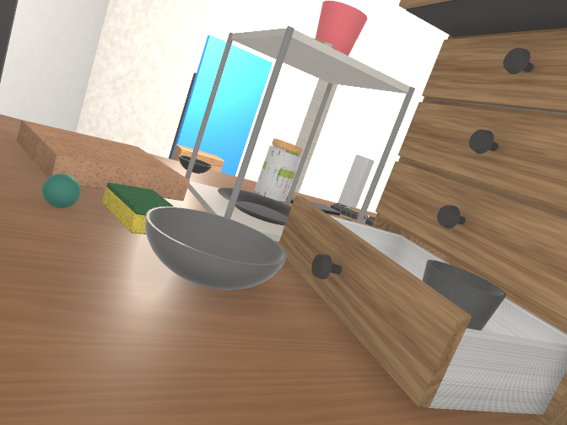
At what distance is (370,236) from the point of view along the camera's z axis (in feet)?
2.19

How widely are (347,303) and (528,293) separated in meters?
0.17

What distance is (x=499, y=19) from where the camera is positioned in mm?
507

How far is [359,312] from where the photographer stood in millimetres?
425

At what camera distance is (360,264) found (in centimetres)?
44.2

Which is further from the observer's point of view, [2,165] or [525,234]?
[2,165]

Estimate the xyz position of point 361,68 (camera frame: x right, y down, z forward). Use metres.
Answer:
(0.117, -0.217, 0.656)

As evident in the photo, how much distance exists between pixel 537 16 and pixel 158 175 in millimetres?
541

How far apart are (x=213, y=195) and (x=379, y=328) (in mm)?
488

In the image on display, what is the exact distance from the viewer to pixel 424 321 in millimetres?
349

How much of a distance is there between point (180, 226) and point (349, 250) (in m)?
0.19

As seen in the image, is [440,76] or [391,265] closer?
[391,265]

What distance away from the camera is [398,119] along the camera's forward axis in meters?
0.71

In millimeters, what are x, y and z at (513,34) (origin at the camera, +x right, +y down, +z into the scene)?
(271, -209, 512)

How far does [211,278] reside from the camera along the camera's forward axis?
396 mm

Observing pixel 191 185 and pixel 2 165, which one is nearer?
pixel 2 165

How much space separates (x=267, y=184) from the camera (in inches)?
39.85
